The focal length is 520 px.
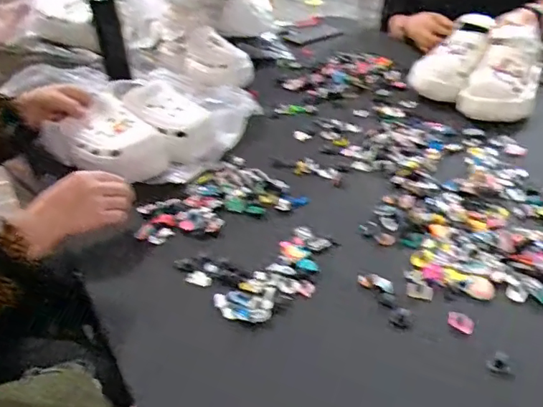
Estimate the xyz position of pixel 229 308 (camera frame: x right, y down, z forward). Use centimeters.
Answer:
(-5.0, 12.5, 60.8)

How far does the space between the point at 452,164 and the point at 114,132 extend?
0.543 metres

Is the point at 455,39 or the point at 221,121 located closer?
the point at 221,121

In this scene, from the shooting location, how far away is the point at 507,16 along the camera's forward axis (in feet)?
3.580

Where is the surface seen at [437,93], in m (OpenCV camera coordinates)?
(0.325, -0.214, 1.022)

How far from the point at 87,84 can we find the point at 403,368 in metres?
0.948

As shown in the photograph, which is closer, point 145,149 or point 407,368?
point 407,368

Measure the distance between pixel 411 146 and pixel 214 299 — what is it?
0.466 m

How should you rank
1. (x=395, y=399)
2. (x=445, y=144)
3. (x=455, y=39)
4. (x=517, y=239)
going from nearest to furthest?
(x=395, y=399) → (x=517, y=239) → (x=445, y=144) → (x=455, y=39)

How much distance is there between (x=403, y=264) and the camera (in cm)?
65.3

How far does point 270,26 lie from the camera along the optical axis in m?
1.279

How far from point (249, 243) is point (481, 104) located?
0.539m

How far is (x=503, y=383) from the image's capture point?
0.512m

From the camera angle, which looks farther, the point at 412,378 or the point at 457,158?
the point at 457,158

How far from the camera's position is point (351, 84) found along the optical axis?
3.699 feet

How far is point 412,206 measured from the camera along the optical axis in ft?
2.486

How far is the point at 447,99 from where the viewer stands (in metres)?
1.018

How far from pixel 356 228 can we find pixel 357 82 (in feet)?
1.683

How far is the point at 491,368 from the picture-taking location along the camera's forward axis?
52.1 centimetres

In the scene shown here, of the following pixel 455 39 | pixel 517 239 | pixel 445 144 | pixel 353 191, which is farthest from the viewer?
pixel 455 39

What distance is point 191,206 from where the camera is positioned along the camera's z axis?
2.554ft

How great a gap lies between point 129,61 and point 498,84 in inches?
30.22

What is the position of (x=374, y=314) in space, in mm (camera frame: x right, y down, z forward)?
(120, 129, 591)
